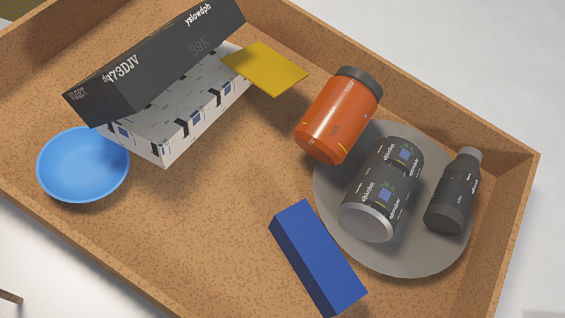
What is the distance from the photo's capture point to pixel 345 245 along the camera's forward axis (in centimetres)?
46.3

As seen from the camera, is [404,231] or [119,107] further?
[404,231]

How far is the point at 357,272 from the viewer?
47.1 centimetres

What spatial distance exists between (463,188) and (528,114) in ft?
0.900

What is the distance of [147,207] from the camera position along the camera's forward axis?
457mm

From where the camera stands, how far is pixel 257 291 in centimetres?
43.9

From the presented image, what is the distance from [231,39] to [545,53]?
0.573m

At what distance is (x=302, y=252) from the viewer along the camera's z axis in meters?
0.423

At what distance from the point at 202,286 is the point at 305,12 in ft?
1.226

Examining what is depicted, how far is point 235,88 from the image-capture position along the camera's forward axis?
1.636 feet

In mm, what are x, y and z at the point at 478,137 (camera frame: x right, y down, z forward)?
(264, -28, 542)

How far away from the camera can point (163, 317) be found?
41.2 centimetres

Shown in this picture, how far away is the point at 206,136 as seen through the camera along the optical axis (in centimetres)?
51.3

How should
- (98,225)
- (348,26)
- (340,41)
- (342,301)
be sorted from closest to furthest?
(342,301) < (98,225) < (340,41) < (348,26)

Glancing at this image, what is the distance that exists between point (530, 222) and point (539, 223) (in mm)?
14

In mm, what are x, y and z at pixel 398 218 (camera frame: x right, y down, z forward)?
(129, 66, 445)

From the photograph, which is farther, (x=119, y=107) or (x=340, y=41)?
(x=340, y=41)
